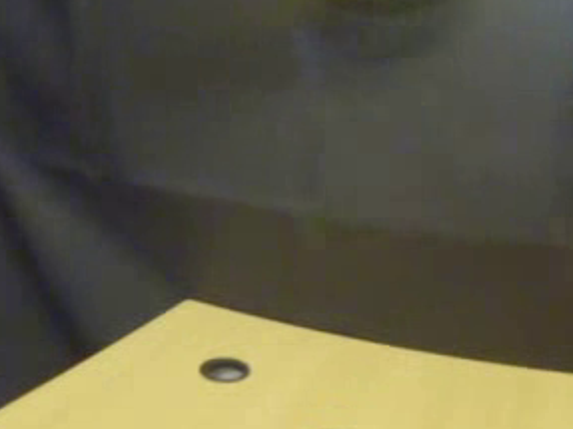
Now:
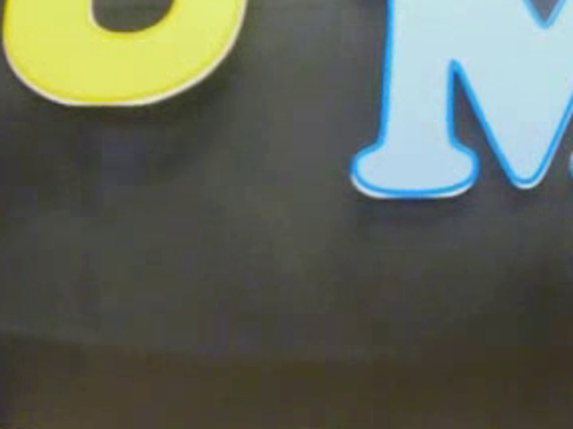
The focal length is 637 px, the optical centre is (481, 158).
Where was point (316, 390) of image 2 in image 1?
[521, 268]
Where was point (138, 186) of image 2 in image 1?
[375, 71]
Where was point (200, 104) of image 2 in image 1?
out of view
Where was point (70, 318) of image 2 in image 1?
[289, 187]
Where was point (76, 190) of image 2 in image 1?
[313, 71]
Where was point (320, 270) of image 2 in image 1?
[536, 160]
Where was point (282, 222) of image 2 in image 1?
[507, 113]
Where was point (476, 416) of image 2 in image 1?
out of view
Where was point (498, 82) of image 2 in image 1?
out of view
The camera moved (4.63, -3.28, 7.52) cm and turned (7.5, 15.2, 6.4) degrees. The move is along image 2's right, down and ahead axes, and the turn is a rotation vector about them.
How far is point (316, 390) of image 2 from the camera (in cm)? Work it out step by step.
In image 1: (521, 268)
Lens distortion: too large to triangulate
Depth by eye ~ 66.9 cm
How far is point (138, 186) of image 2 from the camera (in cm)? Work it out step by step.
In image 1: (375, 71)
Lens distortion: too large to triangulate
Depth by eye ~ 63.0 cm
